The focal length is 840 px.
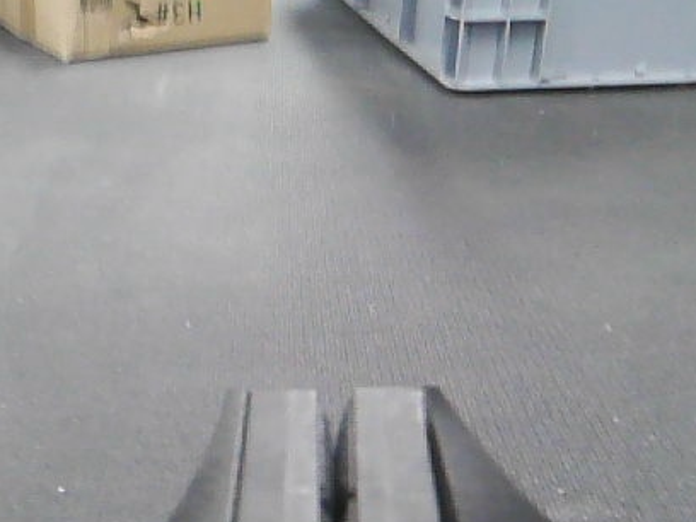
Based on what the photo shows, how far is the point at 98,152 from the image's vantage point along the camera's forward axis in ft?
2.06

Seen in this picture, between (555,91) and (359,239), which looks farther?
(555,91)

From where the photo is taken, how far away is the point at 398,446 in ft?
0.34

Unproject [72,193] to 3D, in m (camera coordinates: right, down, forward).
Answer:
(-0.184, -0.045, 0.560)

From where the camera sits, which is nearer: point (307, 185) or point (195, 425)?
point (195, 425)

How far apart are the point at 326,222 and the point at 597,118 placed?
316mm

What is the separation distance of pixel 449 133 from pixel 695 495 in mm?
414

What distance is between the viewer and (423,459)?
9.8 cm

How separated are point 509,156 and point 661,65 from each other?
253 mm

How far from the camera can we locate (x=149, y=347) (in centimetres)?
40.2

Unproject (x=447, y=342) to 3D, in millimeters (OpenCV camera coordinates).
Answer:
(49, 39, 415)

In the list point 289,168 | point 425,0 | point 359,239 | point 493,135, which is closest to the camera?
point 359,239

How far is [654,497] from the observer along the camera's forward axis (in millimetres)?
323

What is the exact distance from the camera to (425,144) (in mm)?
664

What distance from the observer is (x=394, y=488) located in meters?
0.10

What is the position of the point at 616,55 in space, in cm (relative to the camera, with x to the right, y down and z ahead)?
(24.9, -19.2, 78.5)

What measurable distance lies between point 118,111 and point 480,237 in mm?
356

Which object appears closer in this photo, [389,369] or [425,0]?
[389,369]

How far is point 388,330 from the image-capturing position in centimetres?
42.3

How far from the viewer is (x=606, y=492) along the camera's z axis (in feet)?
1.07

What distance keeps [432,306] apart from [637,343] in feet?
0.33

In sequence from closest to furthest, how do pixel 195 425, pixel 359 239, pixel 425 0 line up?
pixel 195 425 → pixel 359 239 → pixel 425 0

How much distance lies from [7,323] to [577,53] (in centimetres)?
56.7
